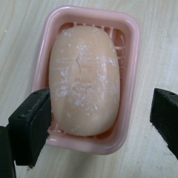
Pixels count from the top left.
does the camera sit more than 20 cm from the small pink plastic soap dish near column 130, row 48 no
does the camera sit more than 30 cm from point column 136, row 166 no
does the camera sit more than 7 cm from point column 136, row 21 yes
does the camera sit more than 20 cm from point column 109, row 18 no
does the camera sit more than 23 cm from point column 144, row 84 no
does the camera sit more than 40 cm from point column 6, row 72 no
